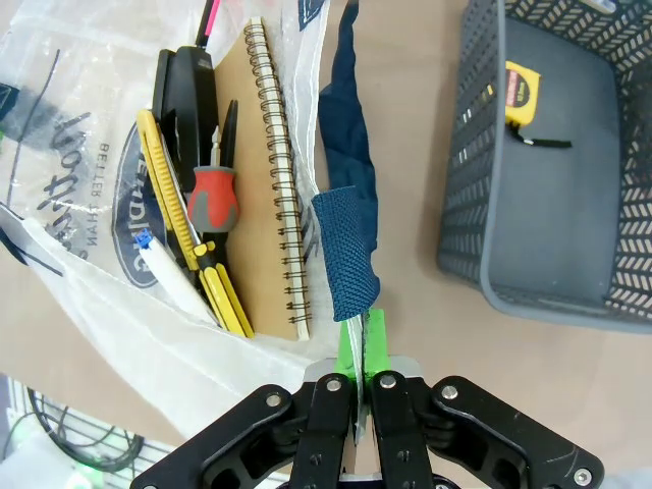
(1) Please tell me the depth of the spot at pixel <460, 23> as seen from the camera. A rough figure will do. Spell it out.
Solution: thirty-two centimetres
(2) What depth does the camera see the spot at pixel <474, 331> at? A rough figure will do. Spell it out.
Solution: thirty-two centimetres
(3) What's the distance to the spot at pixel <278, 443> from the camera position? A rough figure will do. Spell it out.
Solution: ten centimetres
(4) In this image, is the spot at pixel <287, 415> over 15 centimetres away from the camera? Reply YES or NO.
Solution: NO
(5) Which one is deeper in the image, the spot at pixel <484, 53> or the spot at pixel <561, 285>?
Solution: the spot at pixel <561, 285>
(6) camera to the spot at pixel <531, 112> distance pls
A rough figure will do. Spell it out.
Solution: thirty centimetres
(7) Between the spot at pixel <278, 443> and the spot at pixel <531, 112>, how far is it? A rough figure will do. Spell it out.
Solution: thirty-five centimetres
